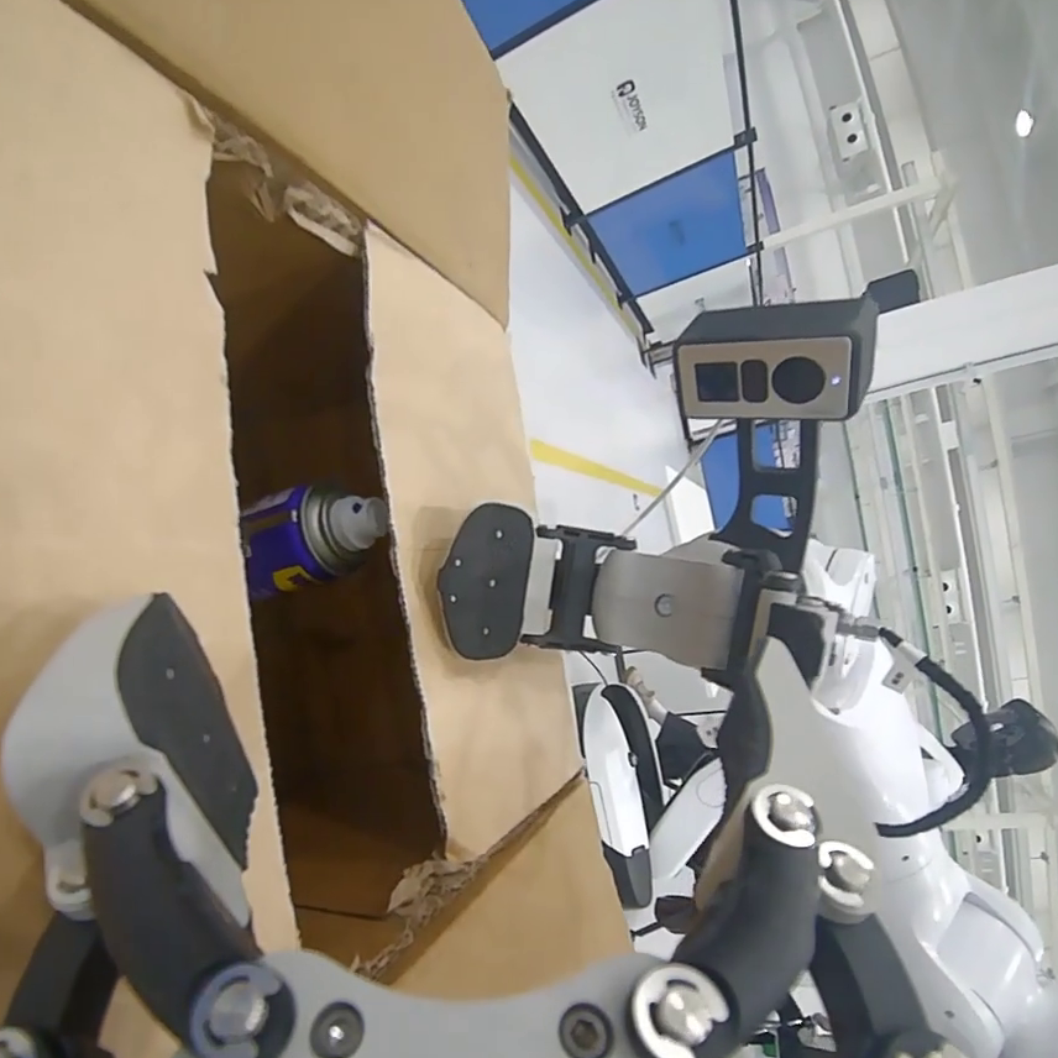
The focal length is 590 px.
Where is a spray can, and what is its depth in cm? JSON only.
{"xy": [304, 539], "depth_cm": 24.0}
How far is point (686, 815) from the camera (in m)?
1.829
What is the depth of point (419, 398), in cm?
22.4
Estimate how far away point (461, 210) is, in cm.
25.8
